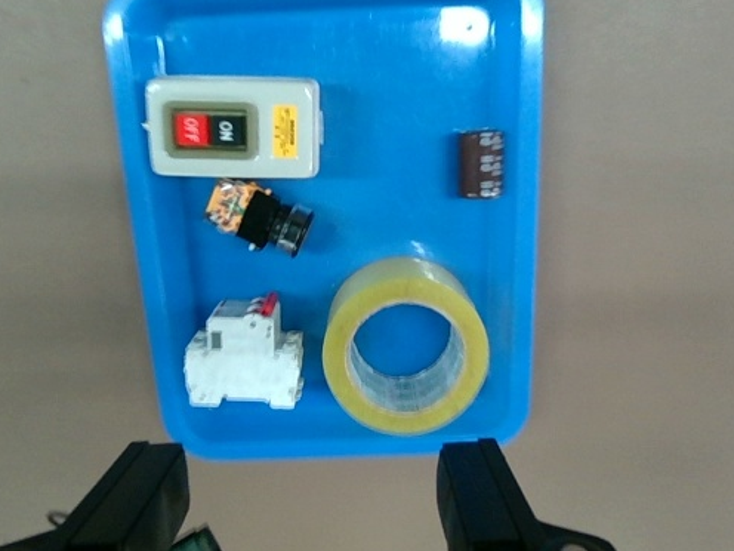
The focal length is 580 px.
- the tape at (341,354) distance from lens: 0.381 m
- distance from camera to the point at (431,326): 0.429 m
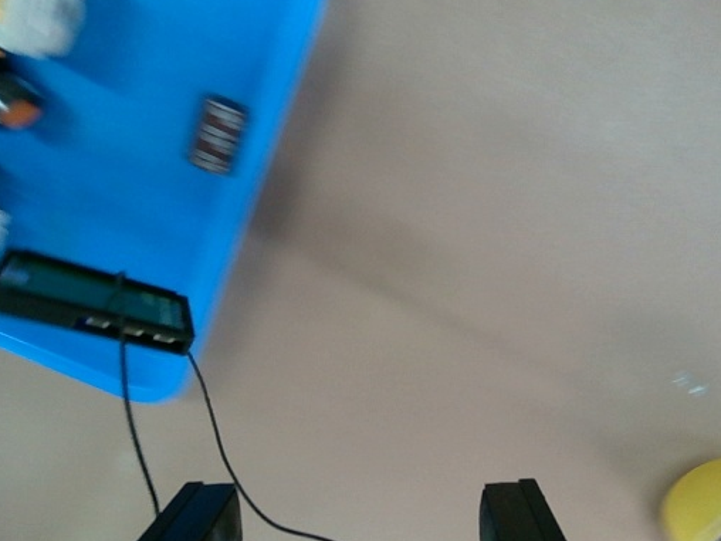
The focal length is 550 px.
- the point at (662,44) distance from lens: 0.319 m
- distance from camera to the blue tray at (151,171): 0.381 m
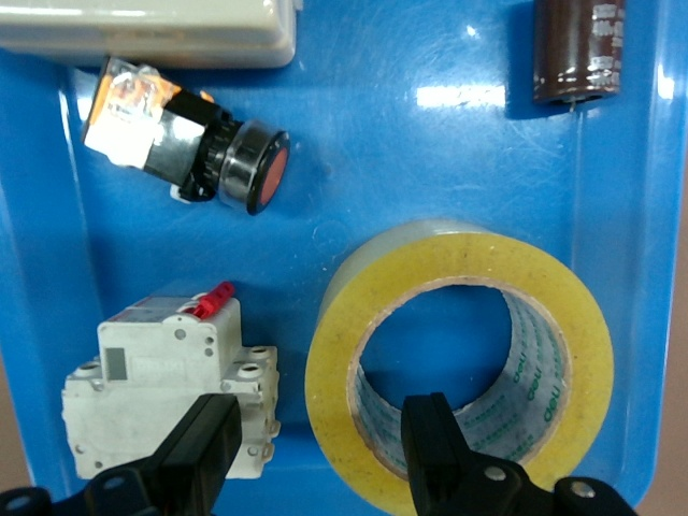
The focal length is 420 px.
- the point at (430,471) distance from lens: 0.107 m
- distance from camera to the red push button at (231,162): 0.145 m
